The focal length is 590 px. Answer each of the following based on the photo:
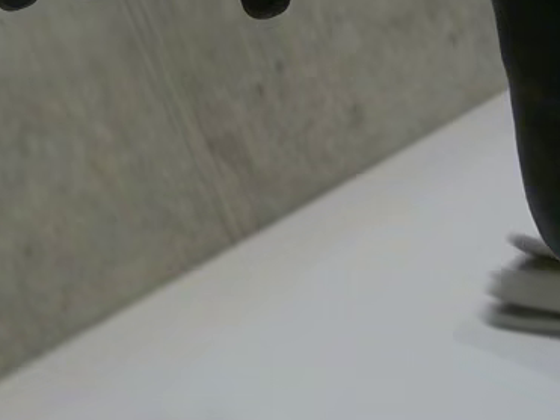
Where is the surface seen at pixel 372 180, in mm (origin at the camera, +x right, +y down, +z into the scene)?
(110, -37, 718)

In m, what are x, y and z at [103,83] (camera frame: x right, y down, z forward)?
(-0.187, -0.133, 0.611)

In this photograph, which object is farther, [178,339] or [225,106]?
[225,106]

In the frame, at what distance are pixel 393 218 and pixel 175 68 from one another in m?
0.288

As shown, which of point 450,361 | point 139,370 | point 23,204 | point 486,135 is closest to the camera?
point 450,361

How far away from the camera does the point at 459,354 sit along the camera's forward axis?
0.350m

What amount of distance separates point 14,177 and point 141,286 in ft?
0.568

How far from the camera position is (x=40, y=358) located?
596mm

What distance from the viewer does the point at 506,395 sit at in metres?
0.309

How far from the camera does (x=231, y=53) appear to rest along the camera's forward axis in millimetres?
675

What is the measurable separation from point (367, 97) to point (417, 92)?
3.27 inches

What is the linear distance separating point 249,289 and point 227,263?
0.314ft

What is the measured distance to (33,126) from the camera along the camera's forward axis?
0.582 metres

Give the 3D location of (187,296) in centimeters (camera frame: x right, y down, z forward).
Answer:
(-9.2, 8.5, 59.7)

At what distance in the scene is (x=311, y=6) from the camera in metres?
0.721

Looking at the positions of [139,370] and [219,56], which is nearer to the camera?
[139,370]

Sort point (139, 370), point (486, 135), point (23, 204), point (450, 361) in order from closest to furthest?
point (450, 361) < point (139, 370) < point (23, 204) < point (486, 135)

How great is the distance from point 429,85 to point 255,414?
0.573 meters

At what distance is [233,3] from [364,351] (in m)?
0.450

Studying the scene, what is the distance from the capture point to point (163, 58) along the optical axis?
639 millimetres

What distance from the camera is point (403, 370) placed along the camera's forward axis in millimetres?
355

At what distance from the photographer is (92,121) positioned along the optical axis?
0.608 metres

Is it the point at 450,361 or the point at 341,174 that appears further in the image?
the point at 341,174
